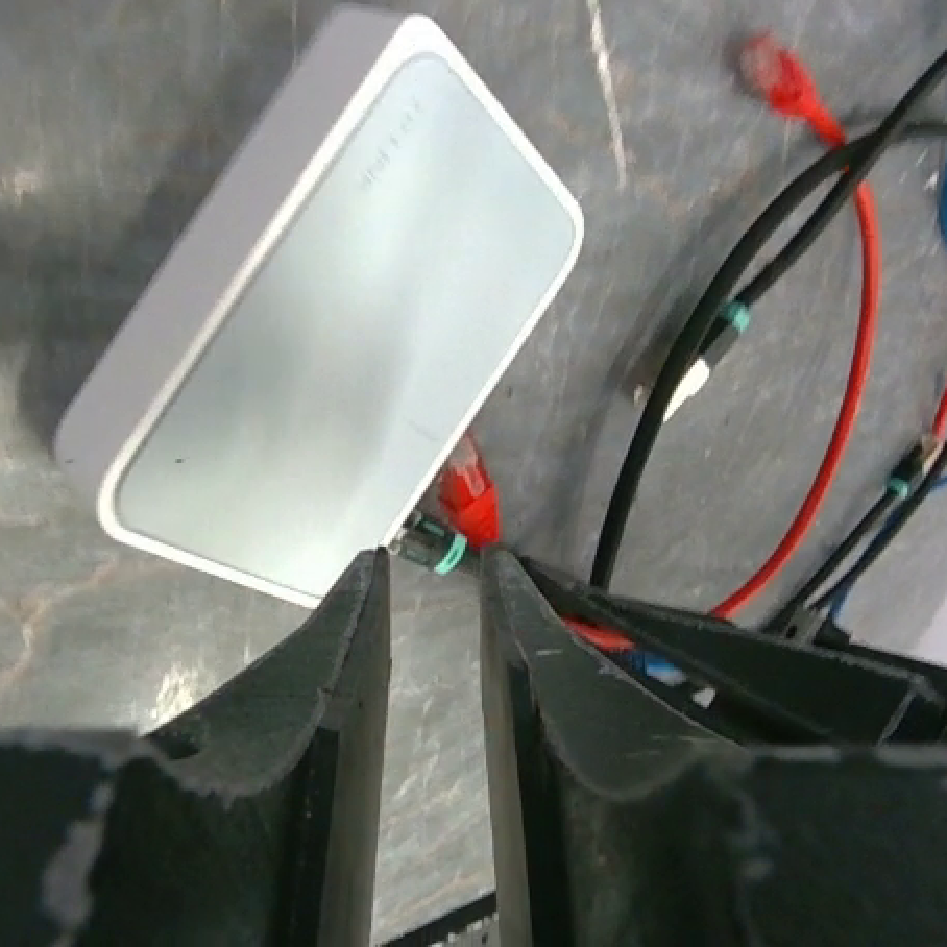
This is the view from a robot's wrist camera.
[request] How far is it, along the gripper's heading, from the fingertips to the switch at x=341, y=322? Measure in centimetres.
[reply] 4.2 cm
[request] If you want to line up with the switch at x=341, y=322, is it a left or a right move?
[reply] Left
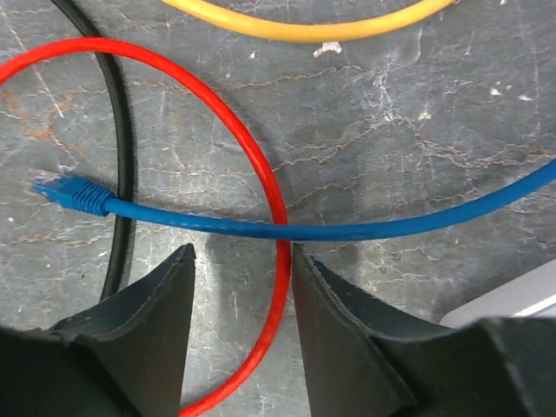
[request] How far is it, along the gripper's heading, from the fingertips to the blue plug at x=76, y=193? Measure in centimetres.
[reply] 2.6 cm
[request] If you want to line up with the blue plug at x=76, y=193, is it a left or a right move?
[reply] Left
